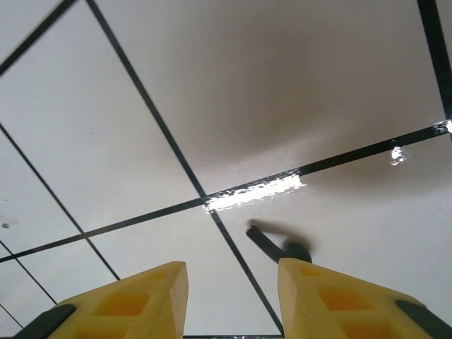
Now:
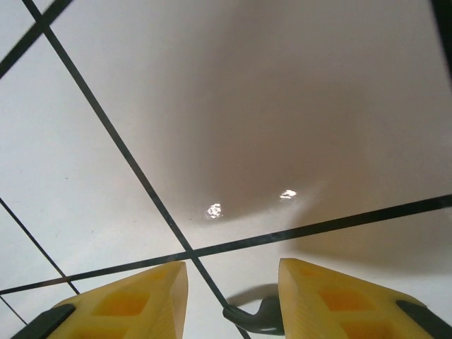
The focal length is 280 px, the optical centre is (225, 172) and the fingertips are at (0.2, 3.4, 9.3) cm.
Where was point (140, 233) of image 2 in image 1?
[158, 182]
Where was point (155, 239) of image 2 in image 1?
[172, 188]
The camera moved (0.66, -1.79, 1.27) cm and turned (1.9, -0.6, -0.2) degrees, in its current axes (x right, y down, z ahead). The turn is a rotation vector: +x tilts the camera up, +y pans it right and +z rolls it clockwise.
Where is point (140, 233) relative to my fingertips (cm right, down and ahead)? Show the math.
Match in image 1: (158, 182)
Lens distortion: small
Without the rotation = (158, 182) rotated by (-1.9, 0.6, 0.2) degrees = (161, 191)
Shift in y = 191 - 233 = -42 px
Pixels from centre = 191 - 172 = 19 px
Depth = (focal length · move down - pixels from centre · move ahead) / shift = (280 · (-1.79) - 19 · 1.27) / (-42) = (-501.2 - 24.13) / (-42) = -525.33 / (-42) = 12.5 cm
Right of the camera = (x - centre x) · depth / focal length = (140 - 225) · 12.5 / 280 = -3.8 cm
Down from the camera = (y - centre y) · depth / focal length = (233 - 172) · 12.5 / 280 = 2.7 cm
Offset = (right, down, depth) - fingertips = (-3.8, 2.7, 12.5) - (0.2, 3.4, 9.3) = (-4.0, -0.7, 3.2) cm
Between the fingers? no
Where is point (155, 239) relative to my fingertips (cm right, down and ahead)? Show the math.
Match in image 1: (172, 188)
Lens distortion: small
Without the rotation = (172, 188) rotated by (-1.9, 0.6, 0.2) degrees = (175, 197)
Shift in y = 197 - 239 = -42 px
Pixels from centre = 197 - 172 = 25 px
Depth = (focal length · move down - pixels from centre · move ahead) / shift = (280 · (-1.79) - 25 · 1.27) / (-42) = (-501.2 - 31.75) / (-42) = -532.95 / (-42) = 12.7 cm
Right of the camera = (x - centre x) · depth / focal length = (155 - 225) · 12.7 / 280 = -3.2 cm
Down from the camera = (y - centre y) · depth / focal length = (239 - 172) · 12.7 / 280 = 3.0 cm
Offset = (right, down, depth) - fingertips = (-3.2, 3.0, 12.7) - (0.2, 3.4, 9.3) = (-3.4, -0.4, 3.4) cm
Between the fingers? no
